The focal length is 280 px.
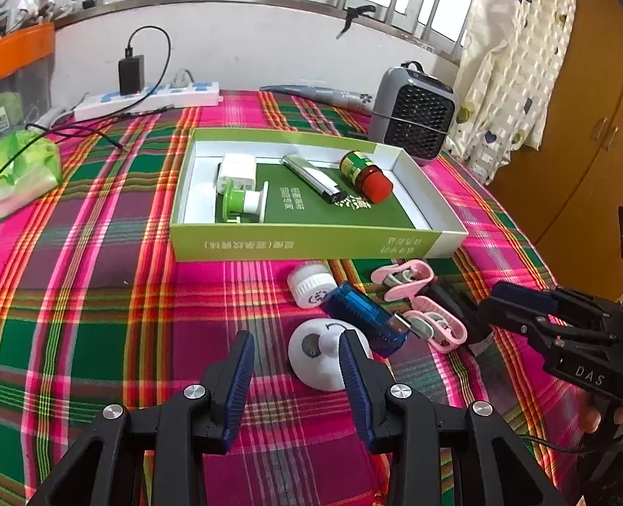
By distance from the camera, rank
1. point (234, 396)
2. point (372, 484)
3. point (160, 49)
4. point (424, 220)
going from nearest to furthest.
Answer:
point (234, 396) → point (372, 484) → point (424, 220) → point (160, 49)

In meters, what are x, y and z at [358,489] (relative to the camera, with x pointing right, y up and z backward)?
(0.027, -0.122, -0.105)

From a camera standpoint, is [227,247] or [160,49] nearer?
[227,247]

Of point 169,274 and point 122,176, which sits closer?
point 169,274

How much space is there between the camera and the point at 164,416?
59mm

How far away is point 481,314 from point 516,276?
0.155 metres

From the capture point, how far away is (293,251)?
0.192 metres

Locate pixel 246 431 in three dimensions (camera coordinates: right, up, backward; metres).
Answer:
(-0.031, -0.090, -0.117)

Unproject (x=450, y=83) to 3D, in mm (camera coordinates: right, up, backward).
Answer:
(458, 555, -705)

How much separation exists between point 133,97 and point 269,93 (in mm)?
260

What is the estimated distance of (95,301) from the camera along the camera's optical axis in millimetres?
139

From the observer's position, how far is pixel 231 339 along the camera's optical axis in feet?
0.492

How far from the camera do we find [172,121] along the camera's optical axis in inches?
12.67

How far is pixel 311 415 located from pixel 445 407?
0.082 m

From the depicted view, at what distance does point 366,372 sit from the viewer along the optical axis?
0.291 feet

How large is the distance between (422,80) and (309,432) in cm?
37.8

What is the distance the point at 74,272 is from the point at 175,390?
0.118m

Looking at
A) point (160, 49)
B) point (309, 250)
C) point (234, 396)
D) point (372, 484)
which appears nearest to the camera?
point (234, 396)

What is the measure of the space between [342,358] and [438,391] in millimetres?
96

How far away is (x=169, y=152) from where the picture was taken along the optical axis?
26.5 cm

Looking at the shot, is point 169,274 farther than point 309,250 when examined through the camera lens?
No

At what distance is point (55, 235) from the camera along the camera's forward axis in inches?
6.31

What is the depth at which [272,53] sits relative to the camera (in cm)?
52.2
